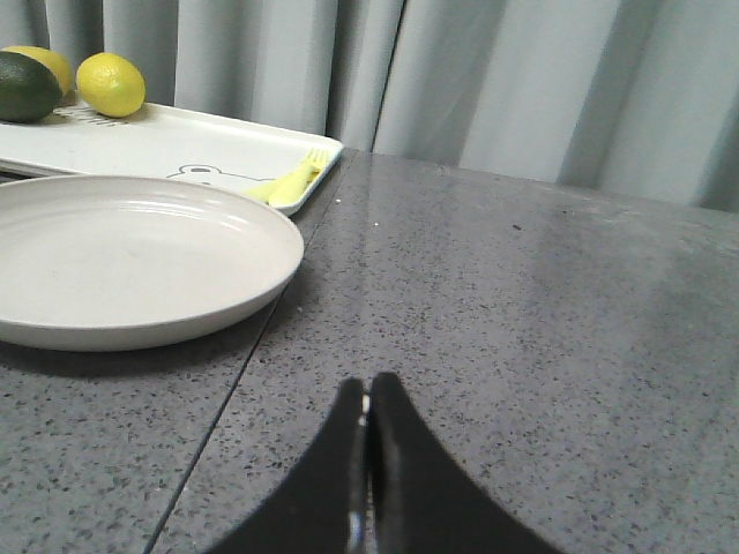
<question>So how far away from us is the tray at pixel (x=173, y=144) in this picture?
A. 46.6 inches
B. 202.0 inches
C. 97.0 inches
D. 22.4 inches</question>
<answer>D. 22.4 inches</answer>
<question>How far back from the lens is the yellow fork at pixel (x=295, y=180)?
A. 18.9 inches
B. 39.7 inches</question>
<answer>A. 18.9 inches</answer>
<question>The lime at pixel (x=24, y=87) and pixel (x=148, y=281): which one is nearer to the camera?
A. pixel (x=148, y=281)
B. the lime at pixel (x=24, y=87)</question>
<answer>A. pixel (x=148, y=281)</answer>
<question>Estimate the camera's range to the plate at pixel (x=127, y=259).
A. 7.5 inches
B. 2.5 inches
C. 4.3 inches
D. 13.1 inches</question>
<answer>D. 13.1 inches</answer>
